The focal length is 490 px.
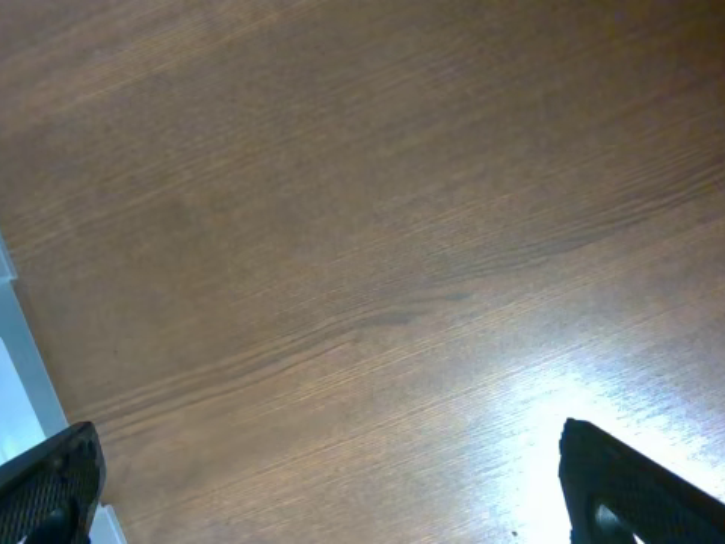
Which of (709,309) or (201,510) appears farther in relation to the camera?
(709,309)

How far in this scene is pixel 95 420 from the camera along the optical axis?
0.39 metres

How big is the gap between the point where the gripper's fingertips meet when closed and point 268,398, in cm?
32.4

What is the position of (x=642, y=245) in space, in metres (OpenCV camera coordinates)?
(0.235, -0.022, 0.433)

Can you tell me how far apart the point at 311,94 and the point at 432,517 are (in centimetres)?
36.9

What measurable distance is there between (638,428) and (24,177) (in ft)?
1.83

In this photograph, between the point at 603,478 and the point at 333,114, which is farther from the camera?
the point at 333,114

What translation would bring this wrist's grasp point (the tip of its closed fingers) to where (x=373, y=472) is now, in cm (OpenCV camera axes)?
(1.7, 13.2, 31.6)

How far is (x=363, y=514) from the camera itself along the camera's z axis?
409 millimetres

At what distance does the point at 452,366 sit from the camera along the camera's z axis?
0.42 metres

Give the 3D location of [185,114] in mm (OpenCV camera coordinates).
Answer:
(-150, -133, 401)

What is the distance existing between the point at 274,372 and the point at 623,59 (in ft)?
1.30

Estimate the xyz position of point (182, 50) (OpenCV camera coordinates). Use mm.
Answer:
(-153, -188, 401)

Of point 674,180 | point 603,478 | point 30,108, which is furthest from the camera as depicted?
point 674,180

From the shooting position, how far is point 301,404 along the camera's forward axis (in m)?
0.41

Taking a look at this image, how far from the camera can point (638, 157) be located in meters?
0.43

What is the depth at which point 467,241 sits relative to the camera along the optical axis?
1.376 ft

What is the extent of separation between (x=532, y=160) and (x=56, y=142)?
1.321 ft

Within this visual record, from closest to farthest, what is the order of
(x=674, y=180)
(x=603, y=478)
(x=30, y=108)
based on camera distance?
(x=603, y=478), (x=30, y=108), (x=674, y=180)

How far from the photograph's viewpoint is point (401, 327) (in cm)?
41.4

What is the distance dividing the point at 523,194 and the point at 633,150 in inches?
4.01

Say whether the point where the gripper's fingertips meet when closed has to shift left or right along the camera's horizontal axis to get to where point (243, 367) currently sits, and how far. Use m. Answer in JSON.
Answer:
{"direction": "left", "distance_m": 0.091}

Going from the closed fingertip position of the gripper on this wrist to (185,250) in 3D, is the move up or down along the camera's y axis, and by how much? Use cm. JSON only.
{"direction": "up", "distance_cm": 5.3}

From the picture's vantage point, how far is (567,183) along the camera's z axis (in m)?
0.43

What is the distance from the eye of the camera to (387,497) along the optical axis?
0.41 m

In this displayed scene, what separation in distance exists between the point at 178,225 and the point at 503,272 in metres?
0.28

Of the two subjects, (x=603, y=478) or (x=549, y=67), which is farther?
(x=549, y=67)
